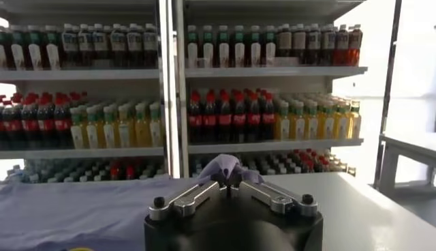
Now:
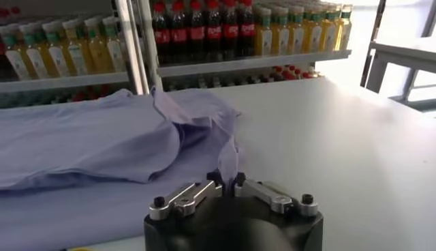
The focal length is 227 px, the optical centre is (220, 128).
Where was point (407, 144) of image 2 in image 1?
out of view
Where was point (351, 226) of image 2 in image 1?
out of view
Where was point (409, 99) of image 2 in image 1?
[434, 184]
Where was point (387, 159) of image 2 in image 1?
out of view
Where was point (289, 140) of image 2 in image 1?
hidden
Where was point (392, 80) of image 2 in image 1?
[412, 164]
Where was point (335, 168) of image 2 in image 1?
out of view
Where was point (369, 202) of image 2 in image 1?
out of view
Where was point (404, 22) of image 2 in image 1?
[414, 112]
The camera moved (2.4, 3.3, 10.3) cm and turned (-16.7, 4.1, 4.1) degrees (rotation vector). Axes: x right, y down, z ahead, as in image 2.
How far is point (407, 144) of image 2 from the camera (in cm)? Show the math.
Match in image 1: out of view, so can't triangulate
Depth ≈ 23.8 cm
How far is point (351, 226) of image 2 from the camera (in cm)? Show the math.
Match in image 1: out of view, so can't triangulate
Depth ≈ 16.1 cm
